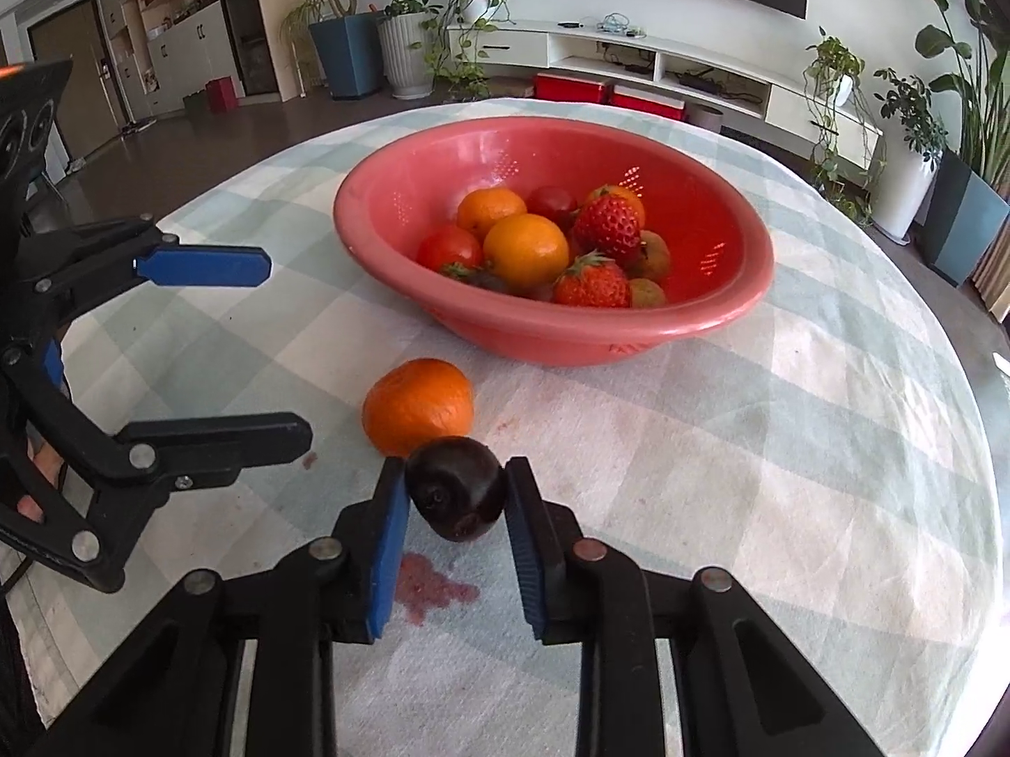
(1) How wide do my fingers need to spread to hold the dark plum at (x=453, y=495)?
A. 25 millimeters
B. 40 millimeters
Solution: A
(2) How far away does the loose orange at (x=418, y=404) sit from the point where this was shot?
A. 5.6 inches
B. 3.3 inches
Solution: A
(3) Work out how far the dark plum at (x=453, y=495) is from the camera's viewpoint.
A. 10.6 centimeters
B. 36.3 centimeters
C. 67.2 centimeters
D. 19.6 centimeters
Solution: A
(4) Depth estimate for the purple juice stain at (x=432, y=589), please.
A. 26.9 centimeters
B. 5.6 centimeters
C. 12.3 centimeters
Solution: C
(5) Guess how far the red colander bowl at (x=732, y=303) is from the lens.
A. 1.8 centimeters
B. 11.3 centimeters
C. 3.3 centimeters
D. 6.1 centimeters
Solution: B
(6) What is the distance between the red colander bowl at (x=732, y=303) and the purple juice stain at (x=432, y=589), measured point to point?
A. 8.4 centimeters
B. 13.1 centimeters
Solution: B
